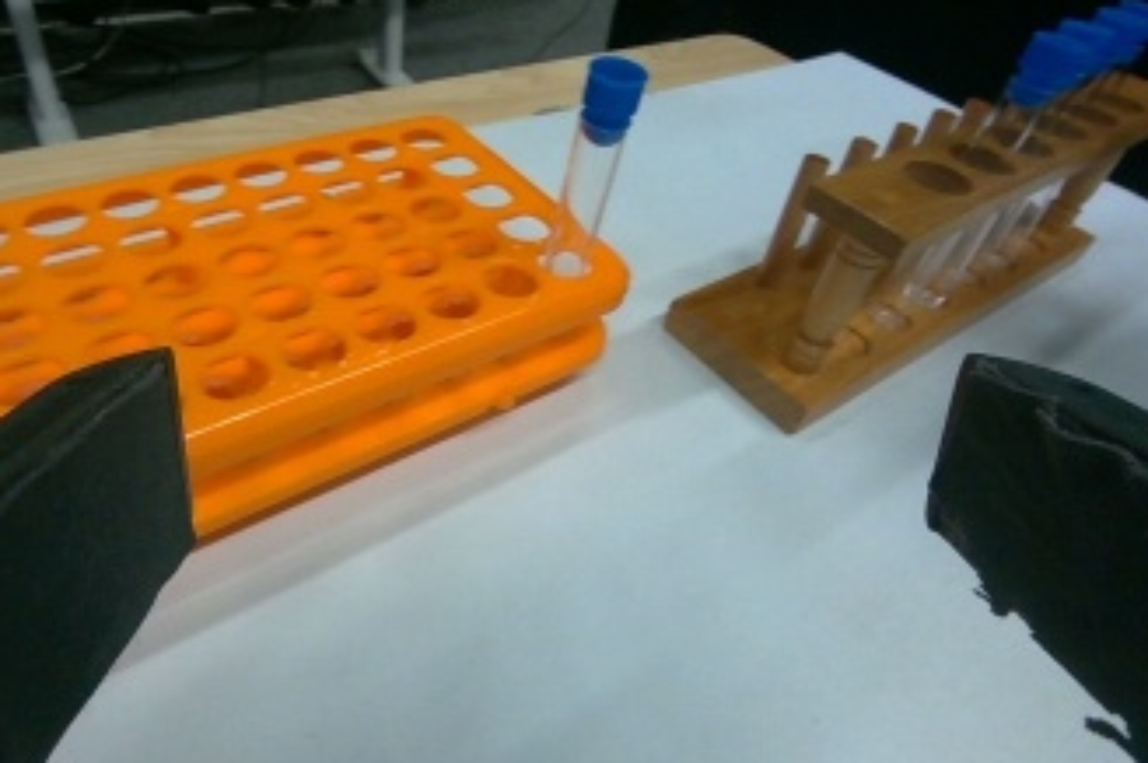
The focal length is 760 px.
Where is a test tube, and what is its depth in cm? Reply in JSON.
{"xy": [617, 78], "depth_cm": 20.0}
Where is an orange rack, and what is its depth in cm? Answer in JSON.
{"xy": [320, 260], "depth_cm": 23.9}
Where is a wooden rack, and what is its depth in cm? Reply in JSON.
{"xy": [810, 323], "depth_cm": 26.5}
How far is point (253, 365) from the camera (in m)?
0.205
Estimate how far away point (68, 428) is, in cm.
6.8
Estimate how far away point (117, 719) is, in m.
0.180
